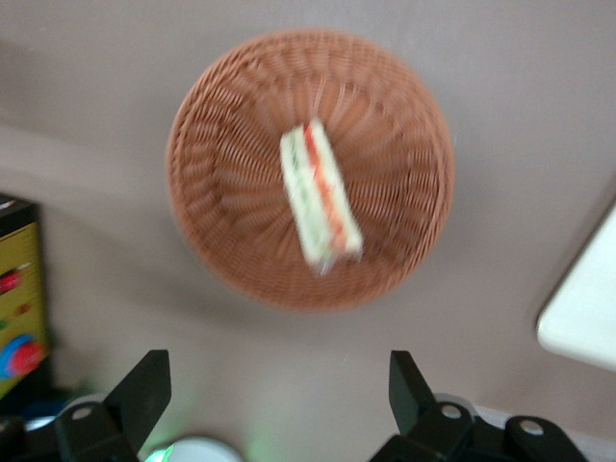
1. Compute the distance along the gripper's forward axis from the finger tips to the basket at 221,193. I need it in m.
0.290 m.
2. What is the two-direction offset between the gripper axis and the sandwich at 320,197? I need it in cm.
In the end effector's frame, pointing the fingers straight at the sandwich at 320,197 calls for a shift of 2.3 cm right and 5.7 cm up.
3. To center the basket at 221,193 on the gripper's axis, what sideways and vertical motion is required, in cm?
Aligning the claw with the basket at 221,193 in the tool frame takes 9.1 cm left and 5.5 cm up.
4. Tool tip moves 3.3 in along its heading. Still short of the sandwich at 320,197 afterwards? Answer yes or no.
yes
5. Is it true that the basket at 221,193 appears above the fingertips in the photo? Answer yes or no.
Yes.
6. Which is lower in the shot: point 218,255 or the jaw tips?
The jaw tips are lower in the shot.
